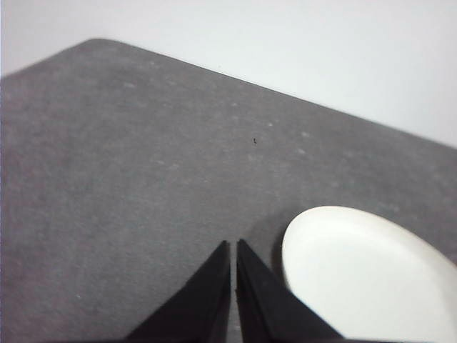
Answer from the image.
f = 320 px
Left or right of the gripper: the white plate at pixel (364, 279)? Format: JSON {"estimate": "right"}
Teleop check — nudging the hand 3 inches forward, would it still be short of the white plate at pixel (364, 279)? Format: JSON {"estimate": true}
